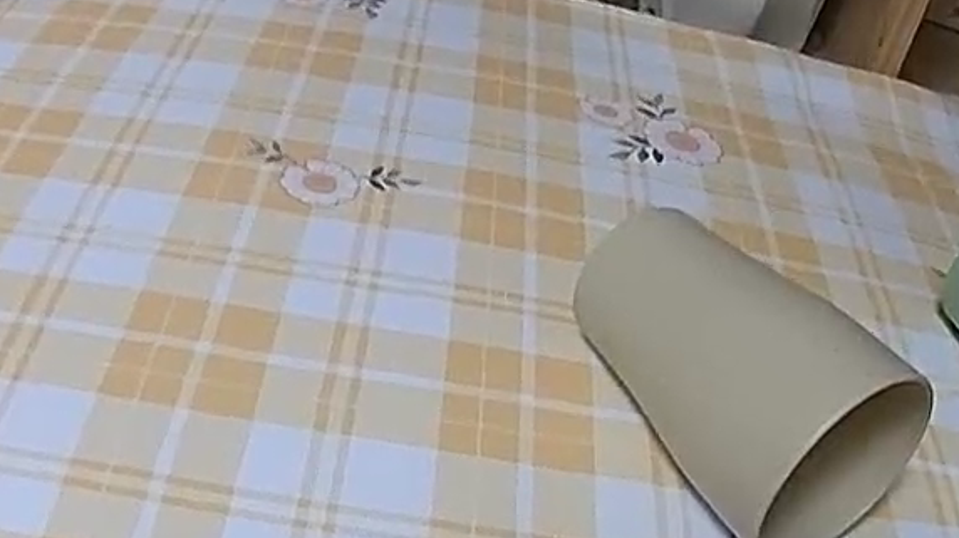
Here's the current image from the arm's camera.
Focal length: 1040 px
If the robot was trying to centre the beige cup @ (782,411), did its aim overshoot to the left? yes
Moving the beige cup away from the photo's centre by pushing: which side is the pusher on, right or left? left
